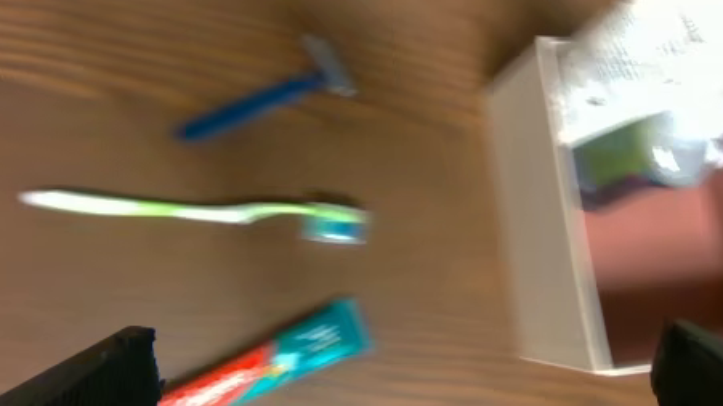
Tell me if the tool tip is pointed at the green toothbrush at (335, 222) with no more than 2 inches of miss.
No
Tool tip moves 6 inches along its heading. Still short of the green toothbrush afterwards?
Yes
